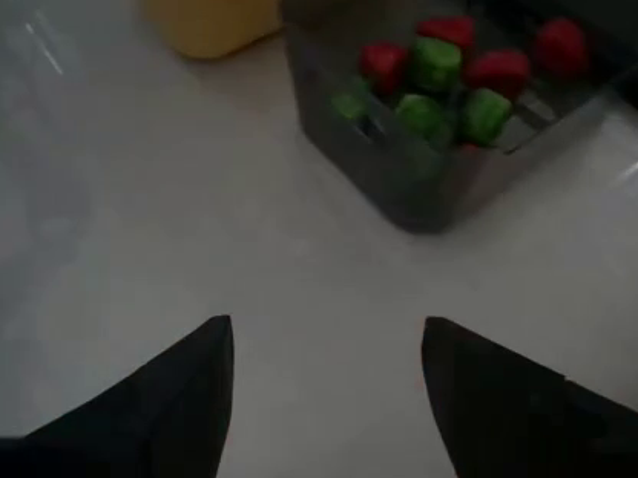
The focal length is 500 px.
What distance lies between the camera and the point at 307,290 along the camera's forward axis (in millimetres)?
259

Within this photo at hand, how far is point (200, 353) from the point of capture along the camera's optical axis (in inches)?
3.24

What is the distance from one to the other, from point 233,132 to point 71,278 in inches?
5.11

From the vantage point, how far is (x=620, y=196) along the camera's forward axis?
0.955ft

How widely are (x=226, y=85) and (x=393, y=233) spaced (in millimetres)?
154

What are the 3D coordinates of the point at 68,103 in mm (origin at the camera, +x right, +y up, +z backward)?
(-167, 91, -322)

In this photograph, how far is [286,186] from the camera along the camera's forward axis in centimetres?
29.1

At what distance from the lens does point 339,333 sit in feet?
0.810

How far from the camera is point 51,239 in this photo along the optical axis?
0.270 meters

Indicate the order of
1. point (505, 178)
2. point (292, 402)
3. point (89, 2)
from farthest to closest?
point (89, 2) > point (505, 178) > point (292, 402)

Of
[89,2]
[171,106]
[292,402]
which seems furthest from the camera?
[89,2]

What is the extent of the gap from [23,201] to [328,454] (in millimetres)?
224

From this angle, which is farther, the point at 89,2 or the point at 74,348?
the point at 89,2

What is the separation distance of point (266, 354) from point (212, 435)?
0.158 metres

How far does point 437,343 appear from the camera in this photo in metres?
0.098

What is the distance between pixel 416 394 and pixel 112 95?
26.6cm

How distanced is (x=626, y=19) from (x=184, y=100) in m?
0.267

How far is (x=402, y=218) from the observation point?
0.274 metres

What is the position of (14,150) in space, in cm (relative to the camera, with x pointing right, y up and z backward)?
(-19.2, 5.6, -30.1)

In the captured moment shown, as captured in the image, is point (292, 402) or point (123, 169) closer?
point (292, 402)

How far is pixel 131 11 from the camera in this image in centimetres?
36.7

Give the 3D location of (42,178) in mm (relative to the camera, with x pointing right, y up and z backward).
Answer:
(-168, 37, -291)

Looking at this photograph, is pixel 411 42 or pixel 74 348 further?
pixel 411 42
